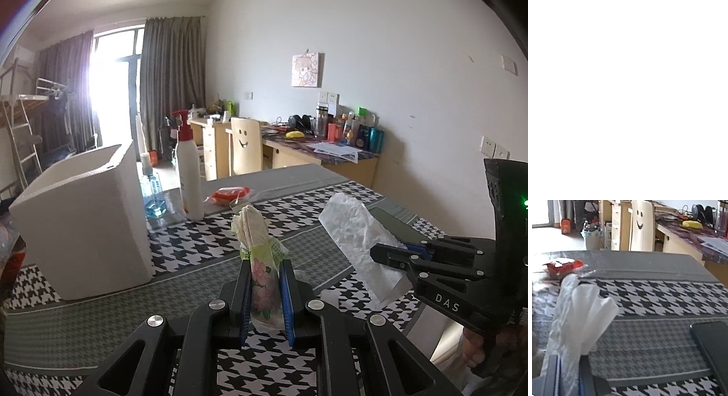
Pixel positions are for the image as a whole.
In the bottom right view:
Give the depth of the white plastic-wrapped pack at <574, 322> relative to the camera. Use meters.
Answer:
0.120 meters
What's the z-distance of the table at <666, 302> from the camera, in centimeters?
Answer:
35.6 centimeters
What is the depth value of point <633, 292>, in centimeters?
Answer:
36.9 centimeters
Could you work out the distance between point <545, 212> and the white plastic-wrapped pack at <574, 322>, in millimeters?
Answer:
3906 millimeters
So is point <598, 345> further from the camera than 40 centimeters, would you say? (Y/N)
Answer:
N
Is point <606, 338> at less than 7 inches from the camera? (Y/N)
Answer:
N
